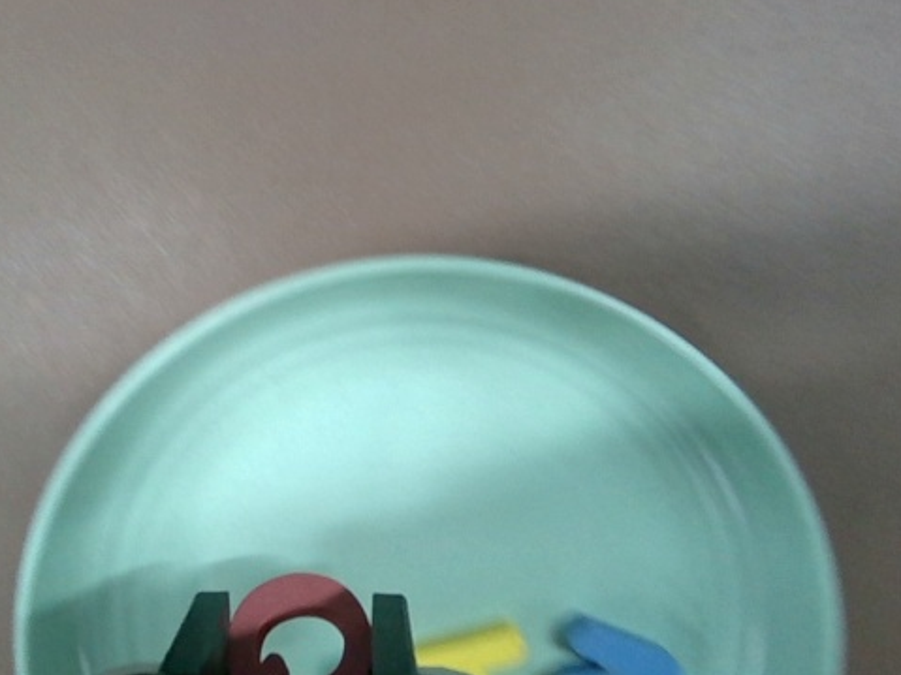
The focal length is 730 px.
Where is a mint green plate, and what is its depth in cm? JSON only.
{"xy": [474, 439], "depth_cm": 19.1}
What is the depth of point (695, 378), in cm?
16.8
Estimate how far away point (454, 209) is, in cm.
18.7
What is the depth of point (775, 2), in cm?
17.7
